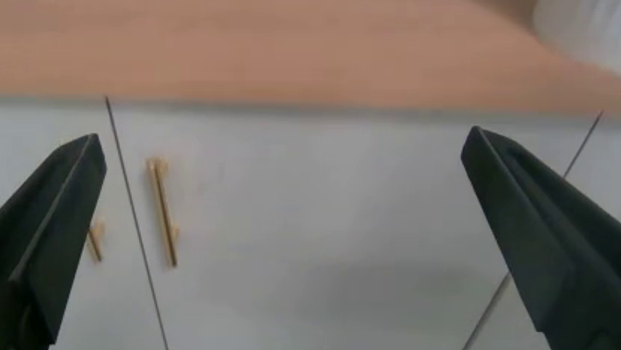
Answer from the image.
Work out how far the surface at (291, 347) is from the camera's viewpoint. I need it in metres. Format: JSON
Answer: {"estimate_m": 0.700}
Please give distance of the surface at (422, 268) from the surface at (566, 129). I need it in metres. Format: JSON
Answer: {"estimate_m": 0.213}
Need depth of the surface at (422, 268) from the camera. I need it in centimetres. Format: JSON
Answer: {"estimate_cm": 55.2}
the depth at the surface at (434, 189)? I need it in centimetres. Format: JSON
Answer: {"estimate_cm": 45.9}
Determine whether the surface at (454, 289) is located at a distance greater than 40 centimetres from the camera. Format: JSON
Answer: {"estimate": true}
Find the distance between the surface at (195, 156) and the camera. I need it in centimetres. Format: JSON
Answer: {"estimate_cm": 42.3}
